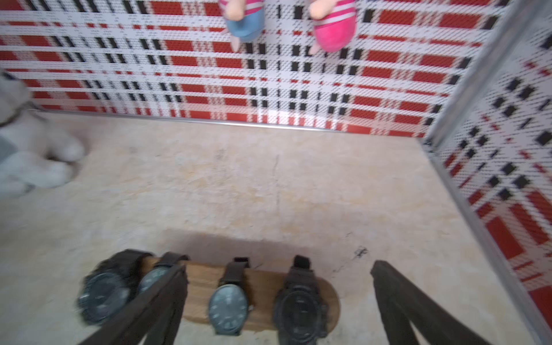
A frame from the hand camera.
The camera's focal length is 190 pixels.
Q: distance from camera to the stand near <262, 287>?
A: 20.9 cm.
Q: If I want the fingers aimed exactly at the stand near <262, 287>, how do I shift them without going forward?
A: Left by 1.8 cm, down by 11.1 cm.
